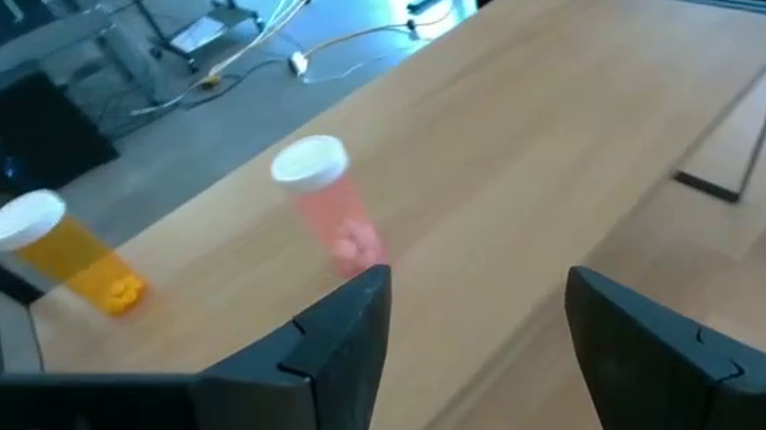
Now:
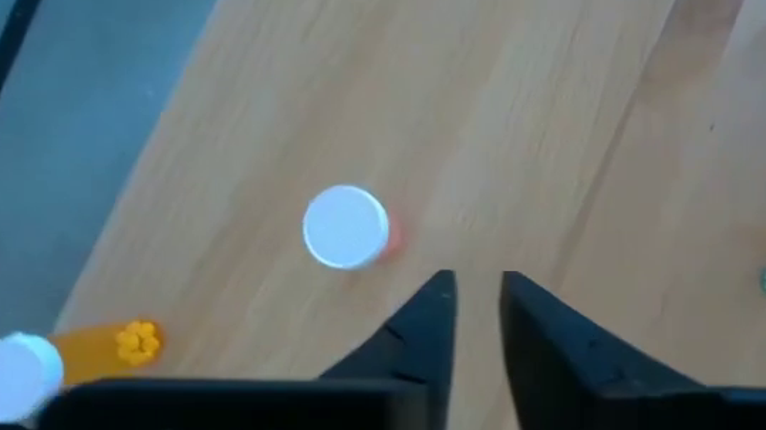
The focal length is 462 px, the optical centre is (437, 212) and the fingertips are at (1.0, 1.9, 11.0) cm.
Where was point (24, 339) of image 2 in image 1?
[49, 196]
